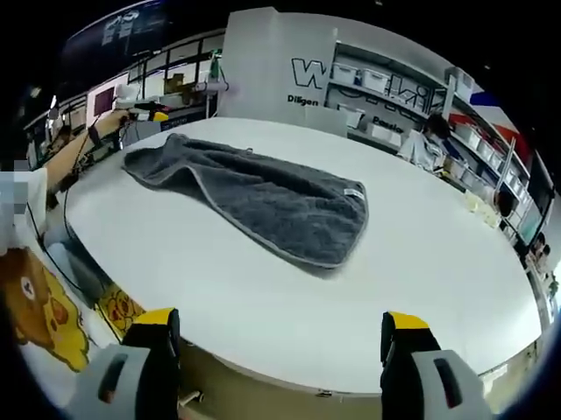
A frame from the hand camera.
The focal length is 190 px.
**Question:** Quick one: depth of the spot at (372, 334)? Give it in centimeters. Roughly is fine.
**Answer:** 16 centimeters

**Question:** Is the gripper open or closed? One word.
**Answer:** Open

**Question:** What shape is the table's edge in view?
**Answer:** The table's edge looks curved and rounded.

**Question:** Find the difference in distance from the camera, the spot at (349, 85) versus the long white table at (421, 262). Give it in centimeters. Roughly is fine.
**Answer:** 131 centimeters

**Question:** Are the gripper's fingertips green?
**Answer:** No, the gripper's fingertips are yellow.

